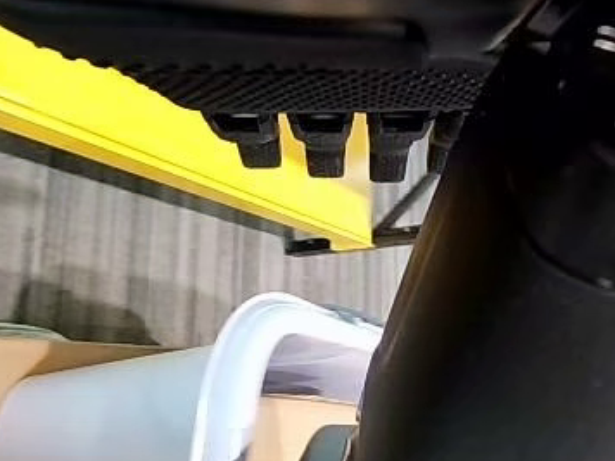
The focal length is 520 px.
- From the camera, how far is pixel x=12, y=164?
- 0.653 m.
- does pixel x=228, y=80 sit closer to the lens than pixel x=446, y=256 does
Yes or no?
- No.
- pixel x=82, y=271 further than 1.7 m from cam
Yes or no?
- No.
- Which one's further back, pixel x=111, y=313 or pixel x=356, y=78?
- Pixel x=111, y=313.
